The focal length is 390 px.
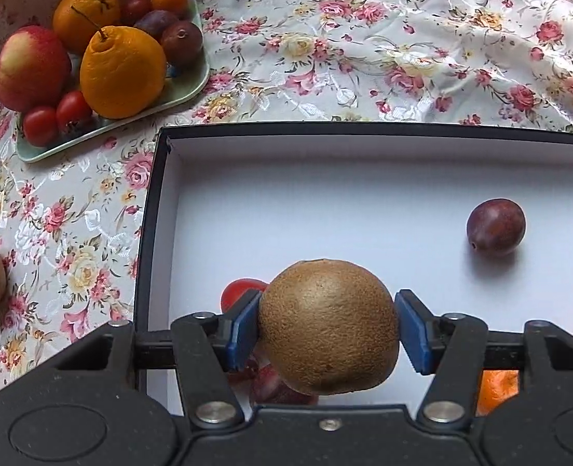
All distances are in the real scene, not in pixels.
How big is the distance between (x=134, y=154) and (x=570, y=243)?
31.5cm

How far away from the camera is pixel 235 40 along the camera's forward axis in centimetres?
29.1

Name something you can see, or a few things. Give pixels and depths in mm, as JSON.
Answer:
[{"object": "green plate", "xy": [183, 92], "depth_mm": 275}, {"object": "brown kiwi", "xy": [328, 321], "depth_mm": 121}, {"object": "apple", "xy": [31, 69], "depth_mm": 236}, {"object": "dark plum", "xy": [496, 228], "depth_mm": 197}]

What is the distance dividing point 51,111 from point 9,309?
0.16 m

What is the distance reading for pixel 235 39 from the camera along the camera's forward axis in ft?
0.96

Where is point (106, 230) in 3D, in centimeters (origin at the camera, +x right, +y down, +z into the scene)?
(-12.4, 0.0, 24.6)

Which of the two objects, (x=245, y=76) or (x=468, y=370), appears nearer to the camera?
(x=468, y=370)

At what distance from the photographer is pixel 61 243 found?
0.25m

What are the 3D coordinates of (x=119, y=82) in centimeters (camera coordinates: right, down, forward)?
(-11.6, -9.9, 23.2)

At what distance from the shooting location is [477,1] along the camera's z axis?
0.29 m

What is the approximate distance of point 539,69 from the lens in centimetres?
24.9

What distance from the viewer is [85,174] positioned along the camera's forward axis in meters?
0.26

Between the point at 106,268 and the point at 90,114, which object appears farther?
the point at 90,114

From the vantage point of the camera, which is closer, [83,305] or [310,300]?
[310,300]

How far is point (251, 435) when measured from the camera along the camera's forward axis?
0.190 ft

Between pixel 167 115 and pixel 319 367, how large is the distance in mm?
222

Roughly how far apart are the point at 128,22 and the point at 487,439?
1.208 ft

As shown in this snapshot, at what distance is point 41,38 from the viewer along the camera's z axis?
0.782ft
